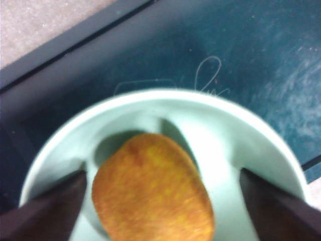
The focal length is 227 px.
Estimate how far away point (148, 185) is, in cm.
10.7
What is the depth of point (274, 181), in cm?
10.8
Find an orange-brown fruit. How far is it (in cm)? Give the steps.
Location: (150, 188)
Opposite edges: (92, 186), (204, 186)
Size in the image = 204 - 92 = 112 px
Actual size ≈ 5.7 cm
Depth = focal length × actual size / size in the image = 227 × 5.7 / 112 = 11.6 cm
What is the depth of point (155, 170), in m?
0.108
